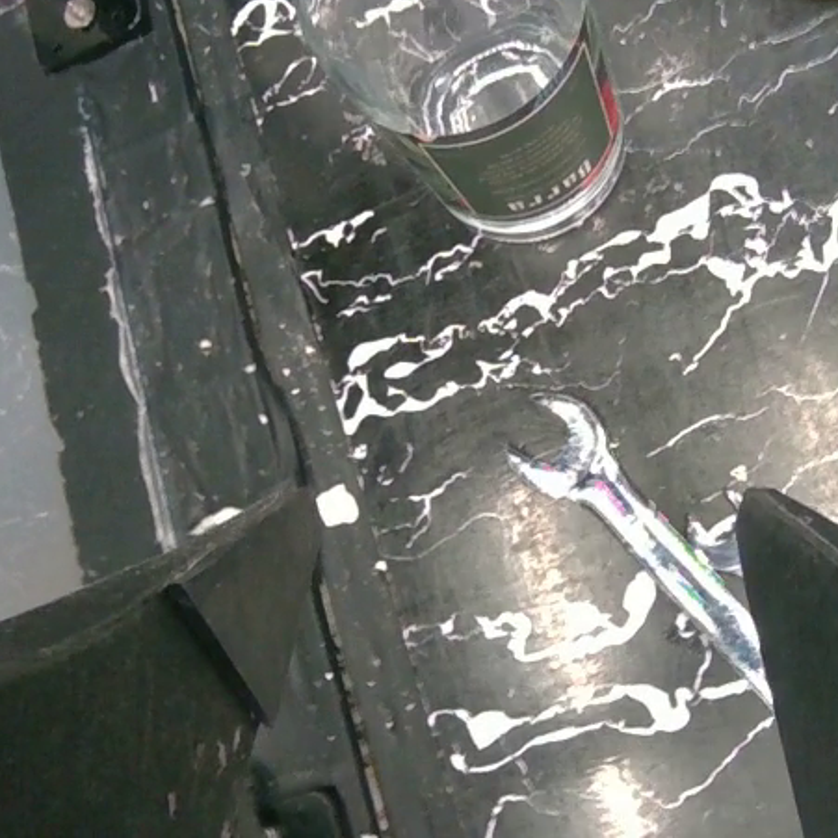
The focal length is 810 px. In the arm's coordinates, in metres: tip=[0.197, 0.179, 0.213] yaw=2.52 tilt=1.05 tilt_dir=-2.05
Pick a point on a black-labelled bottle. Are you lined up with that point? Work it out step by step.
Black-labelled bottle: pixel (450, 30)
Spot straight below the gripper: (635, 517)
Error right in the picture ~ -0.038 m
Error up in the picture ~ 0.145 m
Picture right, in the arm's axes = (cos(yaw), sin(yaw)) = (cos(2.52), sin(2.52)) = (-0.813, 0.582)
Picture up, in the arm's axes = (-sin(yaw), cos(yaw)) = (-0.582, -0.813)
Move = error right * picture right + error up * picture up = -0.038 * (-0.813, 0.582) + 0.145 * (-0.582, -0.813) = (-0.053, -0.140) m
Goal = tip + move = (0.197, 0.179) + (-0.053, -0.140) = (0.144, 0.039) m
Length of the move = sqrt((-0.053)**2 + (-0.140)**2) = 0.150 m
Lined up (within 0.02 m)? 0.150 >= 0.02, so no
